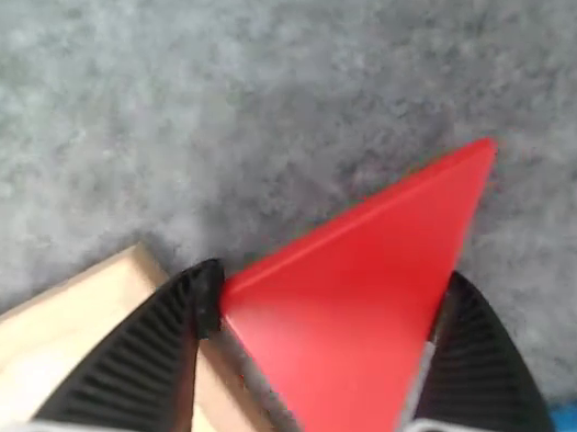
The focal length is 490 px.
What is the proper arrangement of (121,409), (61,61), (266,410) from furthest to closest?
(266,410) > (61,61) > (121,409)

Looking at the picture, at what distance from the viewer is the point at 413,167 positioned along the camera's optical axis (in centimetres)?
11.1

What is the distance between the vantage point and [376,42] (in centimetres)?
10.2

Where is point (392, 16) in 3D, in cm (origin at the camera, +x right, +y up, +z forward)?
(2.1, 4.1, 10.1)

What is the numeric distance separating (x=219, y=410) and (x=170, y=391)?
4.5 cm

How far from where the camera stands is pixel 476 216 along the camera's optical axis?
0.374 ft

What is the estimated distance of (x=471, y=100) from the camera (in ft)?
0.34

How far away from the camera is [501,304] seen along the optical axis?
0.12 m

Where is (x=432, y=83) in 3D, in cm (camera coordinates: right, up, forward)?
(3.1, 2.8, 10.5)

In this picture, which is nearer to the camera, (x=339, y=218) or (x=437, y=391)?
(x=437, y=391)

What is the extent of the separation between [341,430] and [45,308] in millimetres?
79

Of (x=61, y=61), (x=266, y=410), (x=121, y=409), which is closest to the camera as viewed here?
(x=121, y=409)

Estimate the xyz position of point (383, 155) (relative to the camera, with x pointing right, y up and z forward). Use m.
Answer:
(0.021, 0.014, 0.110)

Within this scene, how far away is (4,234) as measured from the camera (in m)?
0.12

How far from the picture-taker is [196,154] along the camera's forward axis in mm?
113

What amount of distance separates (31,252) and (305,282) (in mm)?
69

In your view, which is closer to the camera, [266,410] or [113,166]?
[113,166]

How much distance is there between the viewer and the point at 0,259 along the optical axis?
0.411ft

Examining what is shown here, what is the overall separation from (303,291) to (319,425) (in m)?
0.04

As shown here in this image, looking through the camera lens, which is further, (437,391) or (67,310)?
(67,310)

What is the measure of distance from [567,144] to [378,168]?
0.04 meters

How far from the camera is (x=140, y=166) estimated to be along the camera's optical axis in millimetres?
115
